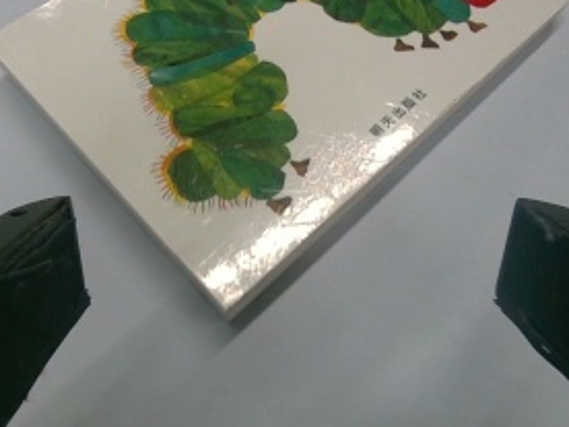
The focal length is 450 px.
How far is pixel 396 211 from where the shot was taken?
0.148m

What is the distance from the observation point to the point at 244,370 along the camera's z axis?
12.6cm

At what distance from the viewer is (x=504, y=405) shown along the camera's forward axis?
0.126m

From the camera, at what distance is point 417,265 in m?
0.141

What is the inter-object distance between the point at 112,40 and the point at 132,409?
11.9 cm

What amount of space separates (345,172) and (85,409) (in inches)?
3.99

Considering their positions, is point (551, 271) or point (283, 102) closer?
point (551, 271)

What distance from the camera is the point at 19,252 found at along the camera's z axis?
0.067m

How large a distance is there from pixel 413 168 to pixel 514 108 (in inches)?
1.84

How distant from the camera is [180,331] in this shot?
130 mm

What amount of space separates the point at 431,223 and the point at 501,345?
0.041 m

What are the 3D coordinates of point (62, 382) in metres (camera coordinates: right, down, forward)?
(-0.063, 0.048, 0.123)

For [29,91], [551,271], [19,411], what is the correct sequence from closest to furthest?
[551,271]
[19,411]
[29,91]

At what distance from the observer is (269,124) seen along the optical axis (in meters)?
0.141

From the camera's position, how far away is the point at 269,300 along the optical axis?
0.441ft

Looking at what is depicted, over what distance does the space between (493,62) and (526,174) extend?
4.0 cm

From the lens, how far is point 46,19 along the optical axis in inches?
6.03

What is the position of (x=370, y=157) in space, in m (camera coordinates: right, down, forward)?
(0.026, -0.017, 0.141)

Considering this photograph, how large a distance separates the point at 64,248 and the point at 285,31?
11.2 cm

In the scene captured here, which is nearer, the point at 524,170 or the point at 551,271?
the point at 551,271

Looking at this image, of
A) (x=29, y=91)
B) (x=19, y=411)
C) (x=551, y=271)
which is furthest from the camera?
(x=29, y=91)

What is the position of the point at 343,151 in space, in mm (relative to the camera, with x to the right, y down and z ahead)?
(18, -19, 141)
